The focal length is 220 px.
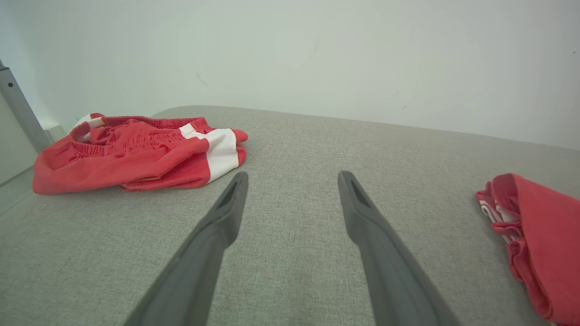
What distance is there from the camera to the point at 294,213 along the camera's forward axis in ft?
0.734

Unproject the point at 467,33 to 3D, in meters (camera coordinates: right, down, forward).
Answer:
(0.419, -0.331, 0.492)

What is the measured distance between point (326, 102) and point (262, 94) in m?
0.180

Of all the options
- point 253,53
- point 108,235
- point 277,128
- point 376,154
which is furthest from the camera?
point 253,53

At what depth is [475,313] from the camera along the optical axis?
0.163 metres

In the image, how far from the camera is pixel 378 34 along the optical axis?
1.683ft

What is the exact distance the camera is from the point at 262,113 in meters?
0.446

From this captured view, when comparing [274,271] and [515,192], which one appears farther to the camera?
[515,192]

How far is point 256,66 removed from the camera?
22.68 inches

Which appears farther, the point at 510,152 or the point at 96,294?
the point at 510,152

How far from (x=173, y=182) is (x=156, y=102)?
0.560 m

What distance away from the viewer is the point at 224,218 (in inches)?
3.12

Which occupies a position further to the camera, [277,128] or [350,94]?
[350,94]

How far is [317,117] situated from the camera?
0.436 metres

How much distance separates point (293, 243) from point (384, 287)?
0.468 feet

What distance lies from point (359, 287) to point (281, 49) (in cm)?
55.8

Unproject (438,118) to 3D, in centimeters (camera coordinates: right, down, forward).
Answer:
(41.8, -15.3, 60.4)

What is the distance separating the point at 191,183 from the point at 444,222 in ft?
0.889

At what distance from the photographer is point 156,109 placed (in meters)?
0.667

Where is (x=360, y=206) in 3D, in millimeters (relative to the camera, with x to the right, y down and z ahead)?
(27, 13, 83)

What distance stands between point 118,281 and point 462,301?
275 mm

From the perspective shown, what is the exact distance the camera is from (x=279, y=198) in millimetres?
237

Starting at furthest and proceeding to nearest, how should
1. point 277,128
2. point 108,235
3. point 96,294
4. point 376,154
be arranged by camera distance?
point 277,128
point 376,154
point 108,235
point 96,294
